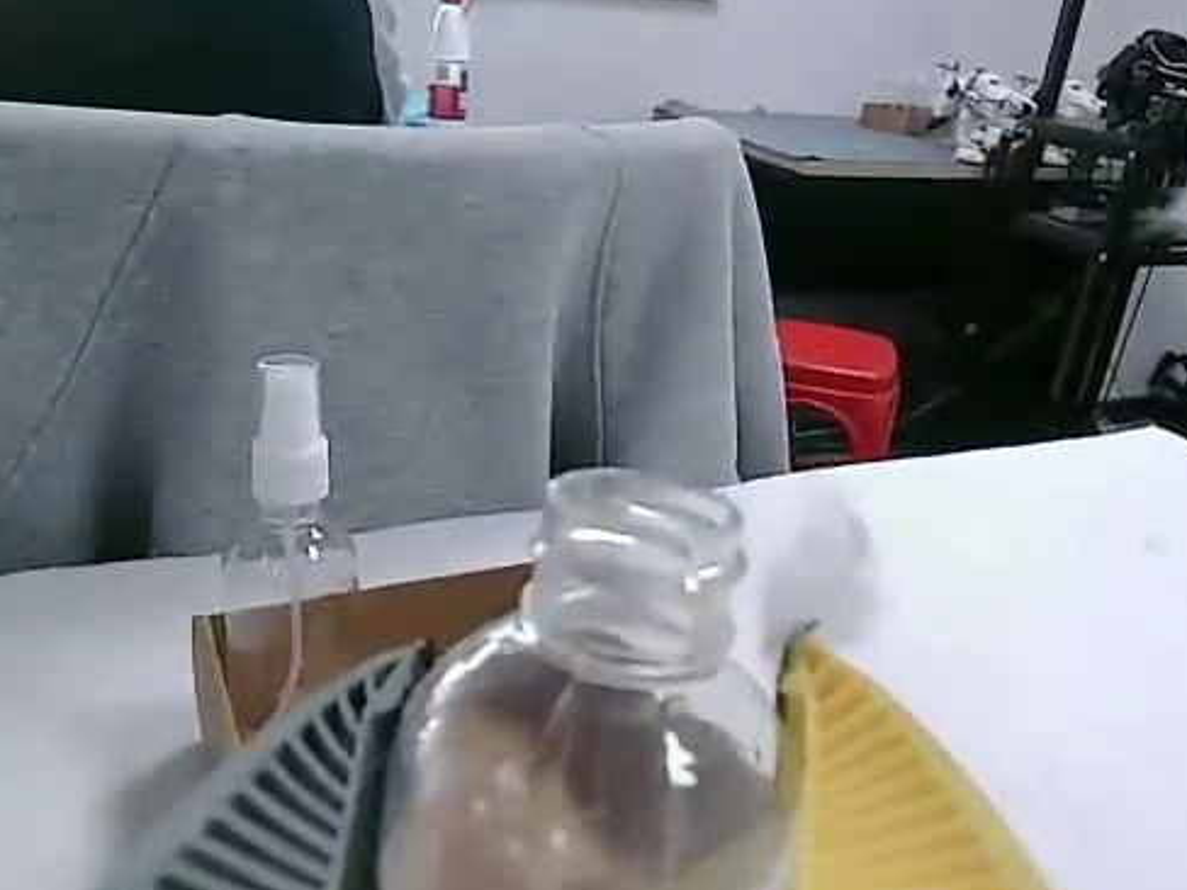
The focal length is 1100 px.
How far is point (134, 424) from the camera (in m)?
0.483
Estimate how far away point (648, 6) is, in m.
2.138
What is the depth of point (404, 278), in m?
0.498
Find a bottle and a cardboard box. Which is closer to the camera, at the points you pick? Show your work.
Bottle: pixel (587, 866), depth ≈ 9.9 cm
Cardboard box: pixel (251, 684), depth ≈ 34.2 cm
Compare the depths: 9.9 < 34.2
Closer: bottle
